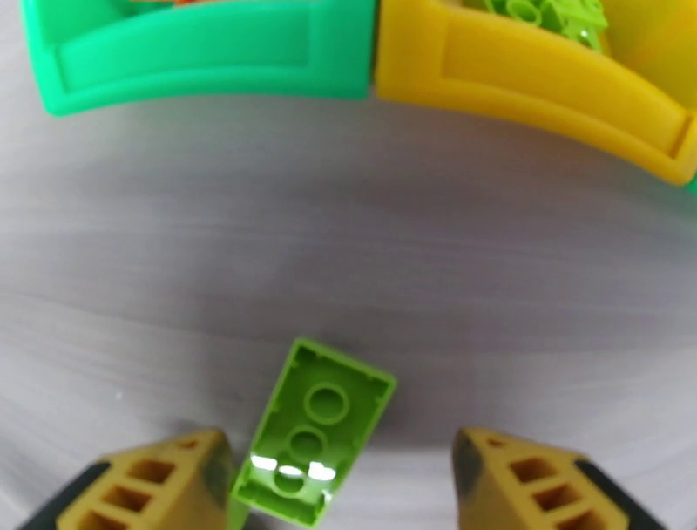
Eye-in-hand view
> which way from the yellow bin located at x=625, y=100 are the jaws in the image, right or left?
left
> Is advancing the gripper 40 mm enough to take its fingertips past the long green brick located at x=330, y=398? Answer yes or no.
yes
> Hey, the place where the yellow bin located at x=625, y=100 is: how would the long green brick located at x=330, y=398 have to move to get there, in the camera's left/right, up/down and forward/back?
85 mm right, then 87 mm up, then 36 mm back
